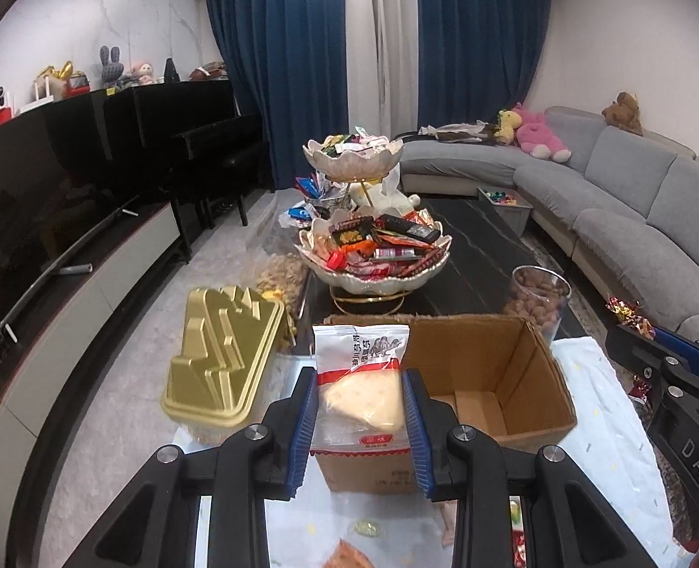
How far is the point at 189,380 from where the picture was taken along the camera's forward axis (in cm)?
27.2

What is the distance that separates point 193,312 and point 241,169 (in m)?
1.832

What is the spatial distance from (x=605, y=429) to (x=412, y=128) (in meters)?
2.553

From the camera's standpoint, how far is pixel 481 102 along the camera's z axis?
2.112 m

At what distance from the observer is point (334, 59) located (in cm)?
193.3

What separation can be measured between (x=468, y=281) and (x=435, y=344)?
33.8 centimetres

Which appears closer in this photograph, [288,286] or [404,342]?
[404,342]

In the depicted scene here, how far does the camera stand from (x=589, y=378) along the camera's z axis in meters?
0.367

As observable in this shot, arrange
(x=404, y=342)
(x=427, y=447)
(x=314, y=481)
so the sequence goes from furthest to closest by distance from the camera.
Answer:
1. (x=314, y=481)
2. (x=404, y=342)
3. (x=427, y=447)

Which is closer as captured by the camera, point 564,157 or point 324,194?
point 324,194

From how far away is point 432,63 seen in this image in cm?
195.5

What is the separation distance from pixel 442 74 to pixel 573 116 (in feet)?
3.685

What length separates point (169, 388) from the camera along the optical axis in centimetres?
29.1

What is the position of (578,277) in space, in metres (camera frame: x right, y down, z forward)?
(1.121, -0.047, 1.181)

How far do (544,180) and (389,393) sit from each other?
1.694 metres

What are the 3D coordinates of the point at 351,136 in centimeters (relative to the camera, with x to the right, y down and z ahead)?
(0.2, -29.2, 55.2)

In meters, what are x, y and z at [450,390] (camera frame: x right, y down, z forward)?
(0.139, 0.145, 0.382)

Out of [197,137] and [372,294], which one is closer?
[372,294]

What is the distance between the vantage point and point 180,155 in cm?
129.9

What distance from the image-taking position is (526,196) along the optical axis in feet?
5.006

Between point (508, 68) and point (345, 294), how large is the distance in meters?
2.642

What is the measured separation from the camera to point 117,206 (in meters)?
1.264

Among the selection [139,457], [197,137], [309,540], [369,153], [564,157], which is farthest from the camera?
[564,157]
